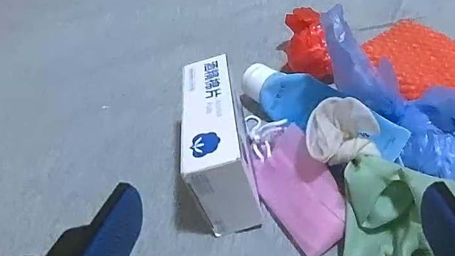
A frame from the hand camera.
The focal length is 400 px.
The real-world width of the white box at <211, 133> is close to 3cm.
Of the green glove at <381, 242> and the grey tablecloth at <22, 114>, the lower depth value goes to the green glove.
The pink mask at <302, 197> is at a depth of 22cm.
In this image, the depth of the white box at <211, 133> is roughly 20cm.
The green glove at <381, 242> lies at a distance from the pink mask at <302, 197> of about 5cm.
